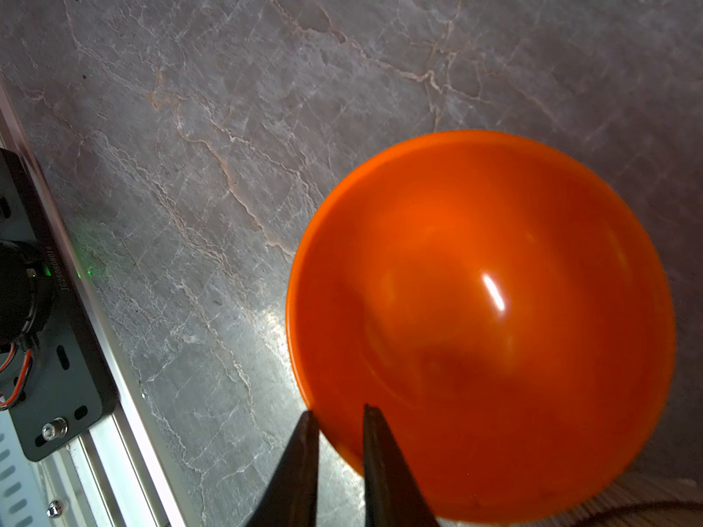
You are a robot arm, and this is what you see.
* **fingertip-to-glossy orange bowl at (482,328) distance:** 7.3 cm
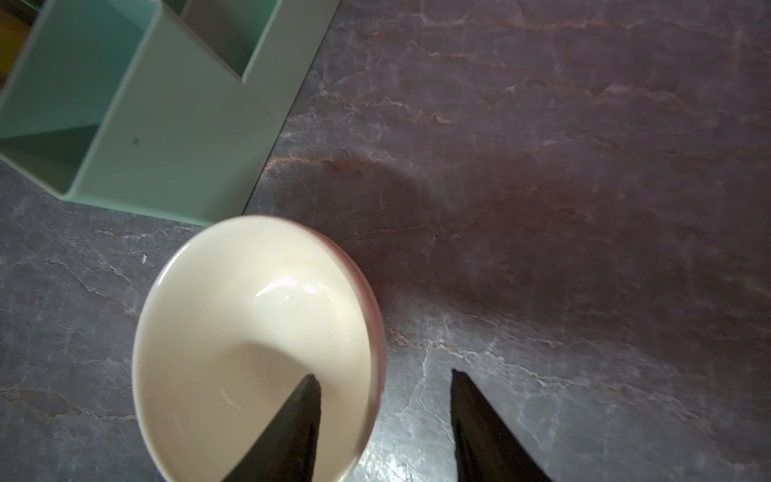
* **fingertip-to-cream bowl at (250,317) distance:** 10.6 cm
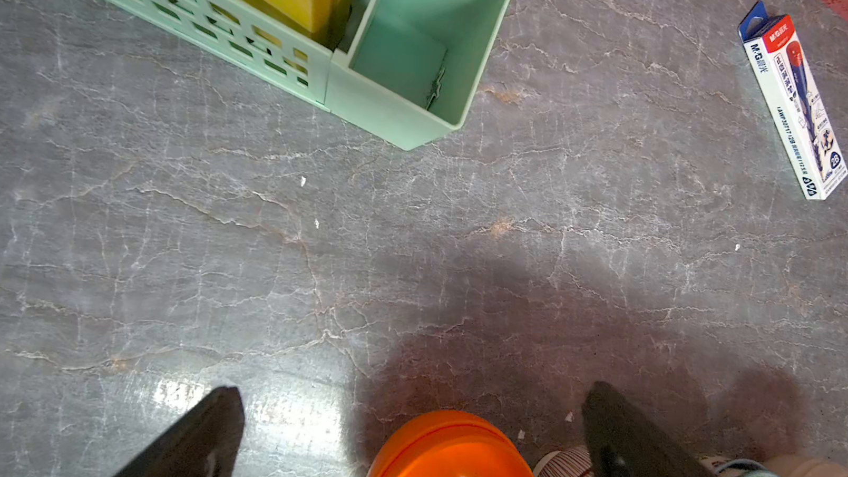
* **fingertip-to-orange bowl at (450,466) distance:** 15.0 cm
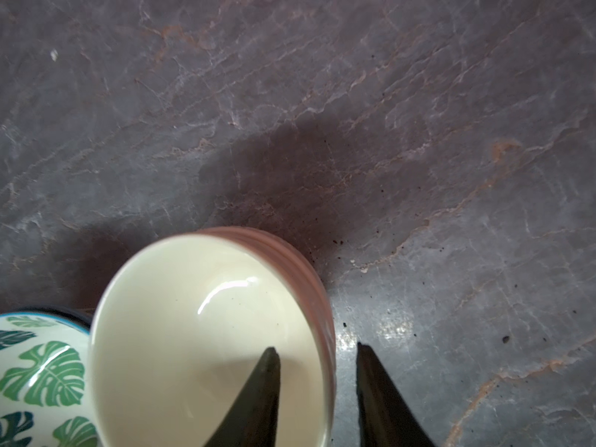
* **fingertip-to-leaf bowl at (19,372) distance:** 22.1 cm
